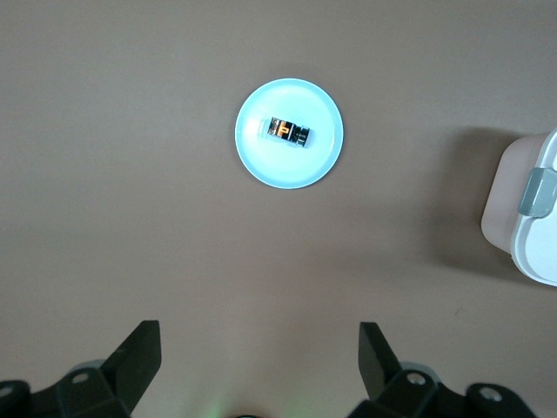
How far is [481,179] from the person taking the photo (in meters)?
0.598

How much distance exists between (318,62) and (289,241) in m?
0.319

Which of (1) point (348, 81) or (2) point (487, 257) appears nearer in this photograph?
(1) point (348, 81)

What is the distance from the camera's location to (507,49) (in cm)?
56.1

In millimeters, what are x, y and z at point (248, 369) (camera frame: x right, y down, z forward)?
(-66, 315, 673)

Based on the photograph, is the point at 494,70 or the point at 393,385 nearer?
the point at 393,385

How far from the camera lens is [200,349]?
2.197ft

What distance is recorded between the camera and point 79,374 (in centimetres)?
10.4

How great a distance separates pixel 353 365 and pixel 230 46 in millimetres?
636

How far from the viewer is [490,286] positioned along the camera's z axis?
0.629 m

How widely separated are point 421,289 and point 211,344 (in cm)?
42.2

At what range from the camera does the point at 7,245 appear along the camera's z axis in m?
0.647

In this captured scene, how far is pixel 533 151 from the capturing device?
0.480 metres

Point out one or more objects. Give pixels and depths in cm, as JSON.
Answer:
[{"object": "white lidded box", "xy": [531, 219], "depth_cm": 45.1}, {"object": "orange switch", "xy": [289, 131], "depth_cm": 56.0}, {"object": "light blue plate", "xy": [262, 160], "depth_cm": 59.9}]

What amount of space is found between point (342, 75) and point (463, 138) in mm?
239

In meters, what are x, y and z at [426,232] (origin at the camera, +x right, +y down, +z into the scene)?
(0.265, 0.037, 0.617)

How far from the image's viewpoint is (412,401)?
93 millimetres

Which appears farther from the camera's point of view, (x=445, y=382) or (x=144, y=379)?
(x=445, y=382)
